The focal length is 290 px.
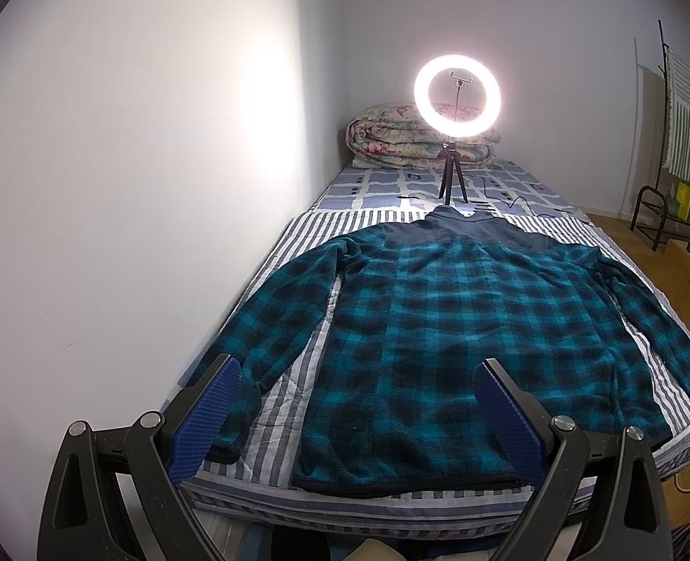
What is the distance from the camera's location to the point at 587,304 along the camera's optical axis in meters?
0.404

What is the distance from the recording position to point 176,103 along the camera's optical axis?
0.328 meters

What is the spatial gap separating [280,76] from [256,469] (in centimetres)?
86.2

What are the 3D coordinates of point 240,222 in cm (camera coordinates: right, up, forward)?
(-21.3, 11.7, 56.5)

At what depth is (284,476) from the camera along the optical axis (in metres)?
0.261

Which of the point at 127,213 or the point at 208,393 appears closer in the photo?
the point at 208,393

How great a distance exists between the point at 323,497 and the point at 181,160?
18.87 inches

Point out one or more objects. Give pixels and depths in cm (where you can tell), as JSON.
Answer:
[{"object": "lit ring light", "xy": [456, 96]}, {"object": "bed", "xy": [304, 242]}, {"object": "white wall", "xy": [137, 190], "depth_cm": 29.6}, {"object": "folded floral quilt", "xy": [400, 142], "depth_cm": 128.5}]

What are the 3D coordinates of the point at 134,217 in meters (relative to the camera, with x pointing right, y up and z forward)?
(-0.267, 0.079, 0.297)

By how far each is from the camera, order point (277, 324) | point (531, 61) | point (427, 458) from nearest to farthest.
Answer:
point (427, 458), point (277, 324), point (531, 61)

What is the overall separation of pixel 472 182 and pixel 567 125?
1.210 m

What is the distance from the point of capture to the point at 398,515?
21.9 cm

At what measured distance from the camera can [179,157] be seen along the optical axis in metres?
0.364

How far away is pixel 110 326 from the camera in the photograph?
0.264m

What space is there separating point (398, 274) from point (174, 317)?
39.2 centimetres

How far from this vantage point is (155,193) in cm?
32.9

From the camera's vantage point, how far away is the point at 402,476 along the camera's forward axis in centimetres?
24.4

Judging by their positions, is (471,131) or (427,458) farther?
(471,131)
